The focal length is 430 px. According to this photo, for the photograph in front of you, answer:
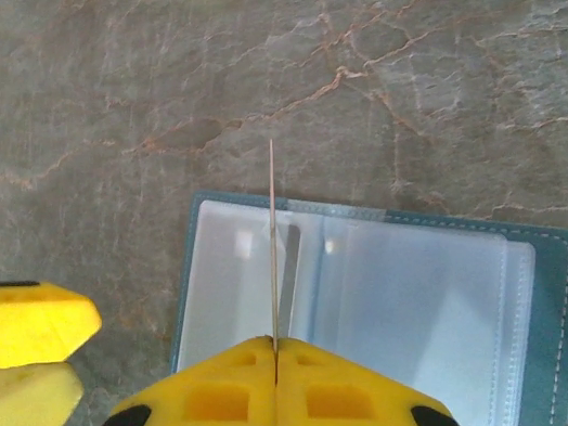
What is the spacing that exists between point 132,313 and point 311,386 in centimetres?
18.9

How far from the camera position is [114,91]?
270mm

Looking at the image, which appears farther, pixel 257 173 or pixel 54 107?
pixel 54 107

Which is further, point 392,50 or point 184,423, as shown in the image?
point 392,50

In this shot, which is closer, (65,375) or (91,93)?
(65,375)

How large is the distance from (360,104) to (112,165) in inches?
6.63

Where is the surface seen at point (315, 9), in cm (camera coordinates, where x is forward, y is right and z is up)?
(18.2, 1.4, 8.9)

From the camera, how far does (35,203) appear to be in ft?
1.046

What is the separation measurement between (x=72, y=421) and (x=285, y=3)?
27.0 centimetres

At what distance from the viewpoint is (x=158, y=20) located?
0.818 ft

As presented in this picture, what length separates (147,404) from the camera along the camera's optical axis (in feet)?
0.213

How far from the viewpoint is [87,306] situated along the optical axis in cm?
19.6

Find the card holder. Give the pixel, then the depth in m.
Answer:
(555, 301), 0.118 m

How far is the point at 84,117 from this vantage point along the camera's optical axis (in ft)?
0.947

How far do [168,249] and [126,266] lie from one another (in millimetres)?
38

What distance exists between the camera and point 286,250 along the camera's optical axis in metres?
0.164

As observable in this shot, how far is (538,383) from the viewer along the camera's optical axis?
0.387ft

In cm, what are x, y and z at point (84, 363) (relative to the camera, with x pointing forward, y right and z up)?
(25.9, -12.3, -9.2)
